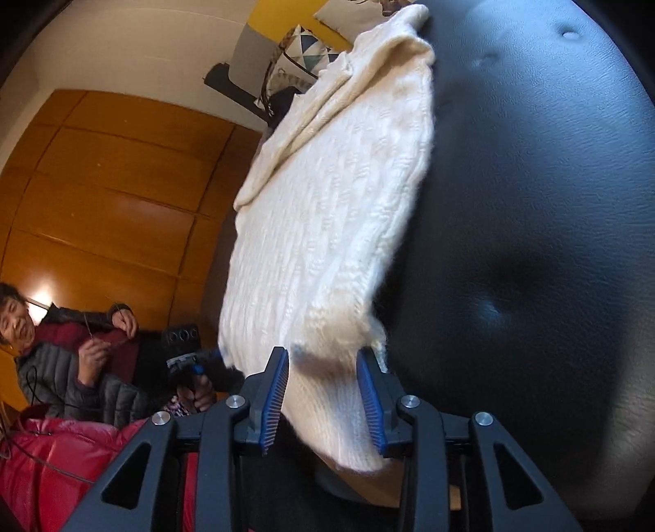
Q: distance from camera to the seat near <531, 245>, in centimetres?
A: Roughly 7 cm
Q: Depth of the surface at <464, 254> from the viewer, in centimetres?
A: Roughly 10 cm
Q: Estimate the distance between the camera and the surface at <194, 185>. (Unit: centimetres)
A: Roughly 132 cm
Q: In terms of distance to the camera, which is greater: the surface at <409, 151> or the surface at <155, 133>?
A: The surface at <155, 133>
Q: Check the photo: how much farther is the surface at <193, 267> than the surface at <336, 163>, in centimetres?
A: Roughly 108 cm
